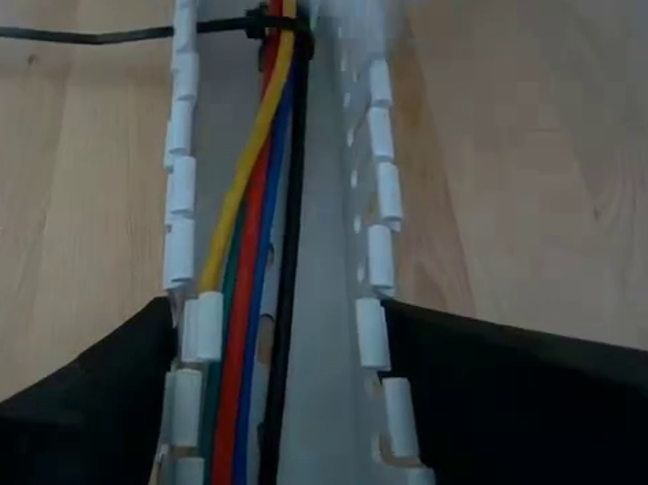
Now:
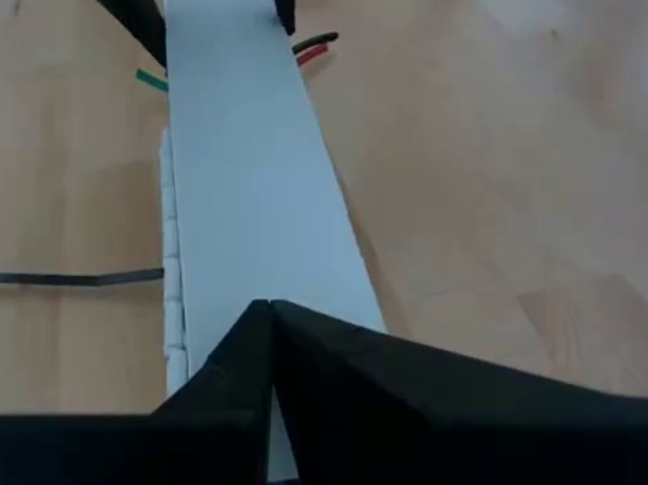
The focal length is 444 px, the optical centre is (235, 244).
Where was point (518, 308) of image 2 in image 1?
[576, 162]
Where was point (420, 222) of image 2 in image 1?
[487, 54]
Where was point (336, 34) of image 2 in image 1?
out of view
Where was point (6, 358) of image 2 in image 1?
[2, 126]
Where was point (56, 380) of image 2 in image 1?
[52, 155]
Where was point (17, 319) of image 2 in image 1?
[18, 89]
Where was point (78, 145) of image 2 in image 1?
out of view
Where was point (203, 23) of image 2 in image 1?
out of view
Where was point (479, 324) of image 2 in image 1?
[525, 171]
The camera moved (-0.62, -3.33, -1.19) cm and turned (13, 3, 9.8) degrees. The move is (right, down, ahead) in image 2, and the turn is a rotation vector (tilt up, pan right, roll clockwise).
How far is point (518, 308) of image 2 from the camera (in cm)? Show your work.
Match in image 1: (576, 162)
Lens distortion: small
Without the rotation = (576, 162) rotated by (-13, -3, -9.8) degrees = (522, 213)
Shift in y = 213 - 308 = -95 px
Pixels from centre = 213 - 244 = -31 px
Depth = (focal length * move down - pixels from centre * move ahead) / shift = (444 * (-3.33) - (-31) * (-1.19)) / (-95) = (-1478.52 - 36.89) / (-95) = -1515.41 / (-95) = 16.0 cm
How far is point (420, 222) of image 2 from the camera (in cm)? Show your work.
Match in image 1: (487, 54)
Lens distortion: small
Without the rotation = (487, 54) rotated by (-13, -3, -9.8) degrees = (416, 134)
Shift in y = 134 - 222 = -88 px
Pixels from centre = 134 - 244 = -110 px
Depth = (focal length * move down - pixels from centre * move ahead) / shift = (444 * (-3.33) - (-110) * (-1.19)) / (-88) = (-1478.52 - 130.9) / (-88) = -1609.42 / (-88) = 18.3 cm
